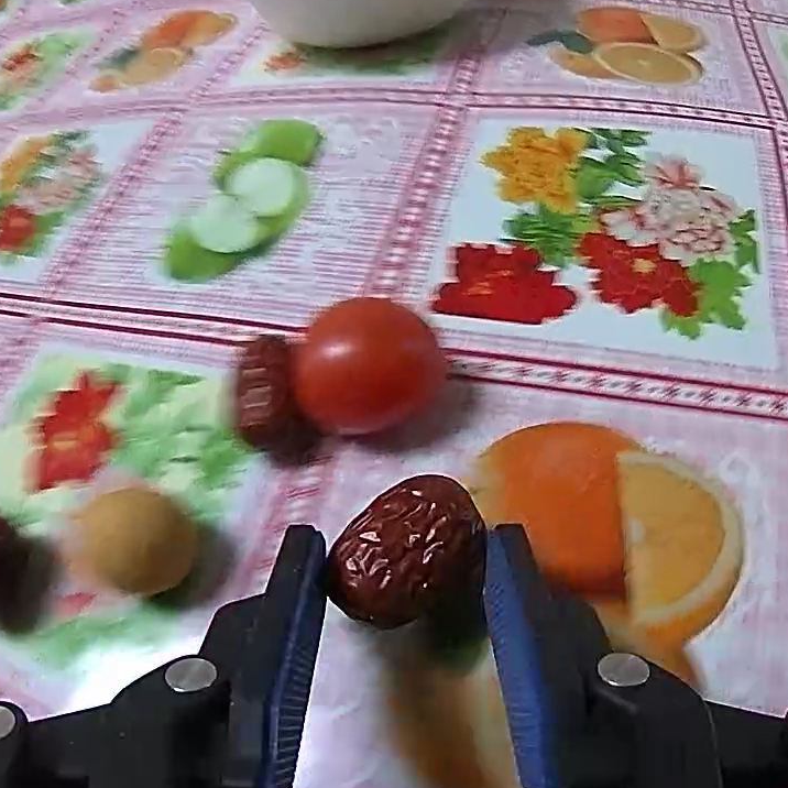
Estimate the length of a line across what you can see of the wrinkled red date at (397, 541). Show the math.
True size ~ 2.3 cm
Opposite edges: (375, 498), (435, 615)
Size in pixels = sqrt((435 - 375)**2 + (615 - 498)**2) = 131 px
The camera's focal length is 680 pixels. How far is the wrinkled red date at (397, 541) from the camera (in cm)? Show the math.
Distance from the camera = focal length * true size / size in pixels = 680 * 2.3 / 131 = 11.9 cm
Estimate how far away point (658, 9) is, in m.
0.284
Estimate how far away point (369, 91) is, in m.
0.259
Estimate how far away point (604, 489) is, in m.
0.145
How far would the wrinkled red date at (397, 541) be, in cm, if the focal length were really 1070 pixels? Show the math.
Distance from the camera = focal length * true size / size in pixels = 1070 * 2.3 / 131 = 18.8 cm
